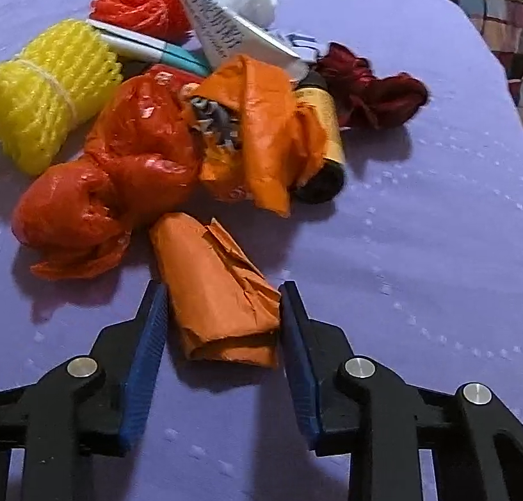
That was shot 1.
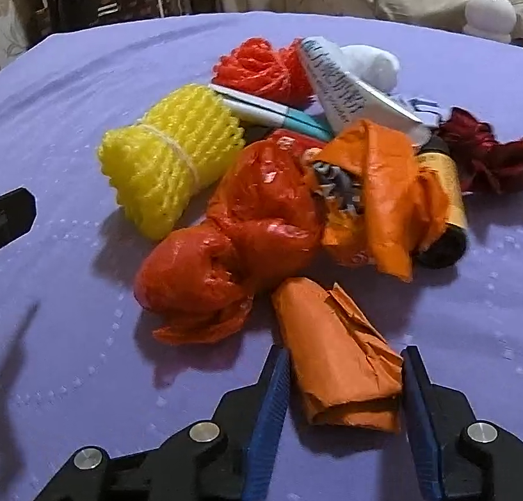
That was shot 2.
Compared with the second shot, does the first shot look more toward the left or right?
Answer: right
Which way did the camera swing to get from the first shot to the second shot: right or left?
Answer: left
